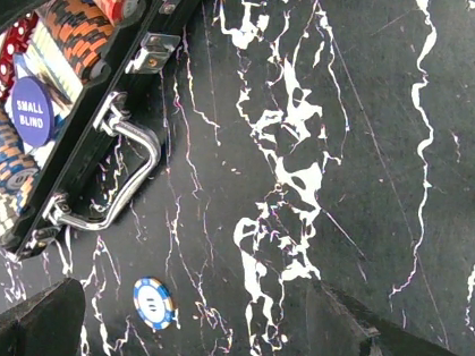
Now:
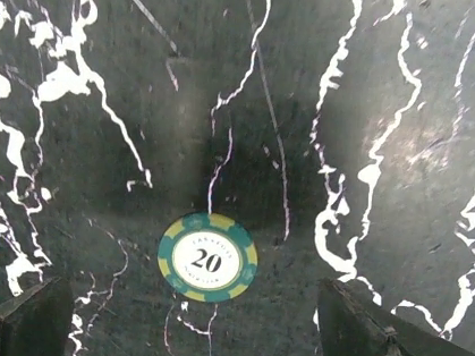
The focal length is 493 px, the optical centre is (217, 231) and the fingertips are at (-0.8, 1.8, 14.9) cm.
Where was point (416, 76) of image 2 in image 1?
out of view
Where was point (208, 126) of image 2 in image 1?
[387, 305]
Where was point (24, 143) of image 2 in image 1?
[272, 305]
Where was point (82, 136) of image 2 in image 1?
[306, 304]
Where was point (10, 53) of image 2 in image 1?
[267, 252]
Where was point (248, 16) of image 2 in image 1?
[409, 236]
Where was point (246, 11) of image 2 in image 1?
[408, 233]
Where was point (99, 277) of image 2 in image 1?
out of view
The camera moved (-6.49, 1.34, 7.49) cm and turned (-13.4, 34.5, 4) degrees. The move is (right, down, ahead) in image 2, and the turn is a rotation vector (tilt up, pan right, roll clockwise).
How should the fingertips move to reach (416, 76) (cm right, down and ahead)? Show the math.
Same point in image 1: out of view, so can't triangulate
Depth: about 15.6 cm
Right of the camera = (x - centre x) * depth / focal length = (416 - 217) * 15.6 / 493 = 6.3 cm
Down from the camera = (y - centre y) * depth / focal length = (76 - 231) * 15.6 / 493 = -4.9 cm
From the fingertips = (right, down, depth) - fingertips = (6.3, -4.9, 15.6) - (-0.8, 1.8, 14.9) = (7.1, -6.7, 0.7) cm
Between the fingers? no
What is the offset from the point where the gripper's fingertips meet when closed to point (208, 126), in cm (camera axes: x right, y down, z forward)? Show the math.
Same point in image 1: (387, 305)
Lens distortion: small
Without the rotation = (387, 305) rotated by (13.4, -34.5, -4) degrees = (80, 184)
Parallax in x = 80 - 208 = -128 px
Pixels from centre = 80 - 217 = -137 px
Depth = (focal length * move right - pixels from centre * move ahead) / parallax = (493 * (-6.49) - (-137) * 7.49) / (-128) = (-3199.57 - (-1026.13)) / (-128) = -2173.44 / (-128) = 17.0 cm
Right of the camera = (x - centre x) * depth / focal length = (208 - 217) * 17.0 / 493 = -0.3 cm
Down from the camera = (y - centre y) * depth / focal length = (126 - 231) * 17.0 / 493 = -3.6 cm
From the fingertips = (right, down, depth) - fingertips = (-0.3, -3.6, 17.0) - (-0.8, 1.8, 14.9) = (0.5, -5.4, 2.1) cm
Between the fingers? no
